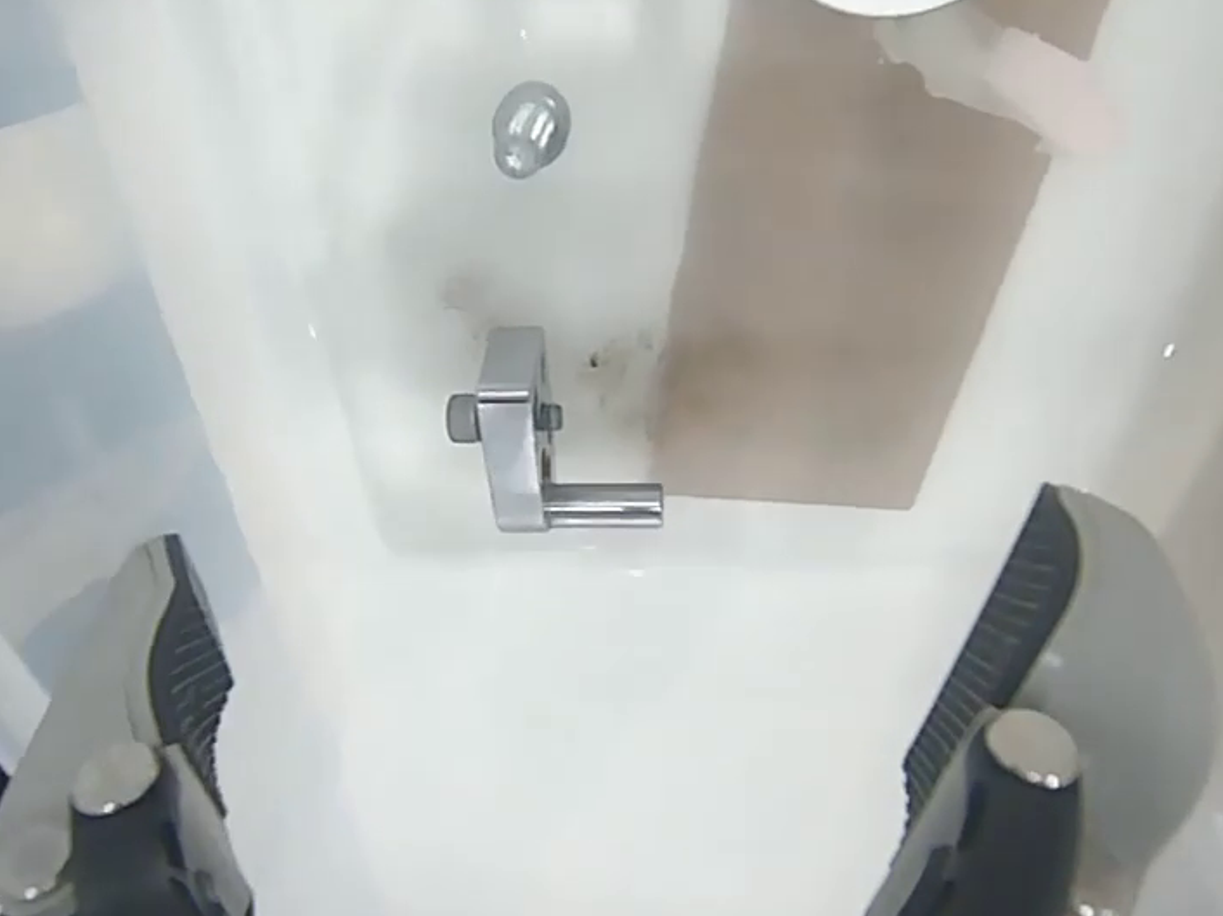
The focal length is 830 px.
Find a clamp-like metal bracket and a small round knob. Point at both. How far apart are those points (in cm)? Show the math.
Clamp-like metal bracket: at (524, 452), depth ≈ 16.1 cm
Small round knob: at (530, 129), depth ≈ 14.0 cm
Offset in the image plane ≈ 5.4 cm
Depth offset = 16.1 - 14.0 = 2.1 cm
Straight-line distance = √(offset in the image plane² + depth offset²) = √(5.4² + 2.1²) = 5.8 cm
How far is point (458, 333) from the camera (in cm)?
16.5
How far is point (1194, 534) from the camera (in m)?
0.189
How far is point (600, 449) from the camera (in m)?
0.184
